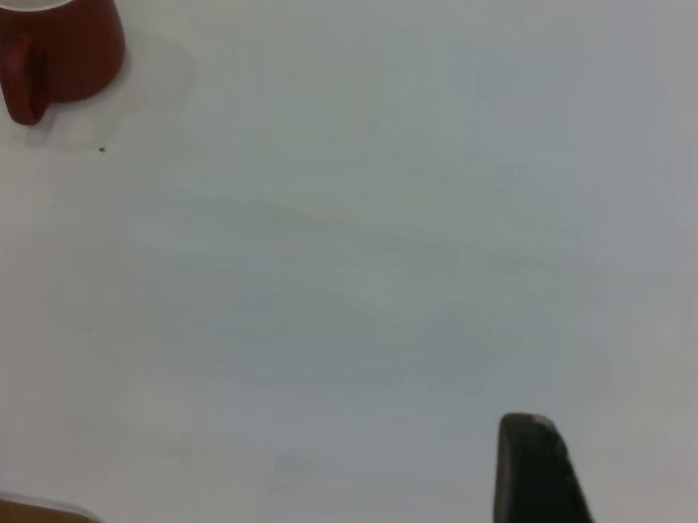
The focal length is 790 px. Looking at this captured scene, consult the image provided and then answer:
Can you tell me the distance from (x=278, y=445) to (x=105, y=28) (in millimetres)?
310

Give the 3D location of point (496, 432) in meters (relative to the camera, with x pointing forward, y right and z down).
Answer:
(0.462, 0.085, 0.099)

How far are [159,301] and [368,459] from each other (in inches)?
6.40

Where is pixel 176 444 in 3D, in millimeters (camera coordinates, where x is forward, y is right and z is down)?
(452, -97, 103)

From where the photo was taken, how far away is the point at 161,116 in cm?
57.4

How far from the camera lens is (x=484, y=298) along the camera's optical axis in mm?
508

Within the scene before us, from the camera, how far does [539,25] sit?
2.091ft

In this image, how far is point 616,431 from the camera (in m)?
0.466

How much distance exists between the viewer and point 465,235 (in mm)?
532

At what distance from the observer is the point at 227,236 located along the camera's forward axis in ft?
1.721

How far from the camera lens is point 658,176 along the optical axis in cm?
56.3

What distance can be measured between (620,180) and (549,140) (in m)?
0.057

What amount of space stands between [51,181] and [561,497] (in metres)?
0.504

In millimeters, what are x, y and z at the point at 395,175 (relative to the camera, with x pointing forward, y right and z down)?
(556, 33, -61)

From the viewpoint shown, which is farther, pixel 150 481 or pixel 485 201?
pixel 485 201

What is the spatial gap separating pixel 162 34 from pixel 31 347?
26.9 cm

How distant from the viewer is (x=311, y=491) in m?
0.441

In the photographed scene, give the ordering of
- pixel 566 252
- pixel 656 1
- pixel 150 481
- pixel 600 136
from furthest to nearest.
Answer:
pixel 656 1, pixel 600 136, pixel 566 252, pixel 150 481

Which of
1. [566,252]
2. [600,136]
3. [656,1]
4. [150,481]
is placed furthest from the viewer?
[656,1]

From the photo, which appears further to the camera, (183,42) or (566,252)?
(183,42)

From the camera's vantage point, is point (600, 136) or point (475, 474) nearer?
point (475, 474)

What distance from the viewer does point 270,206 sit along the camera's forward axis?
1.765 feet

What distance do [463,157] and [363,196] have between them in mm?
81
